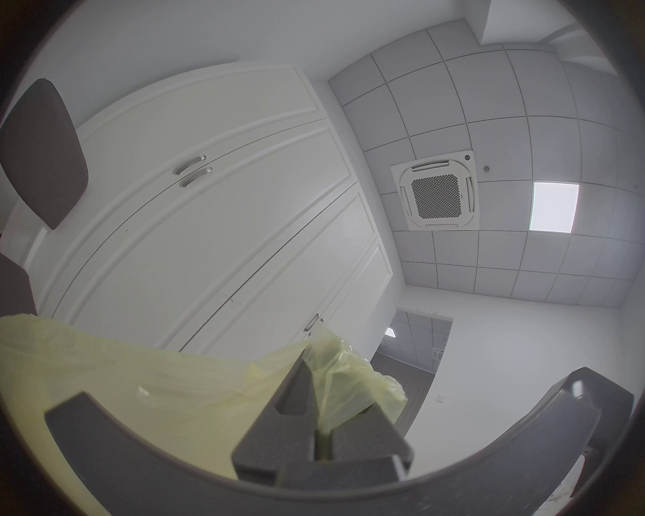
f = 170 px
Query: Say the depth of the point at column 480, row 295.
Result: 2090 mm
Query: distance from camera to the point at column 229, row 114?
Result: 468 mm
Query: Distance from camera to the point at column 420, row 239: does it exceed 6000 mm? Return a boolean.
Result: false
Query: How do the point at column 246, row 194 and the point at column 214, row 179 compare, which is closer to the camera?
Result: the point at column 214, row 179
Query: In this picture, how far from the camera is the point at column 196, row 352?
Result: 463 mm
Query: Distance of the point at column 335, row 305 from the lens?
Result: 915 mm
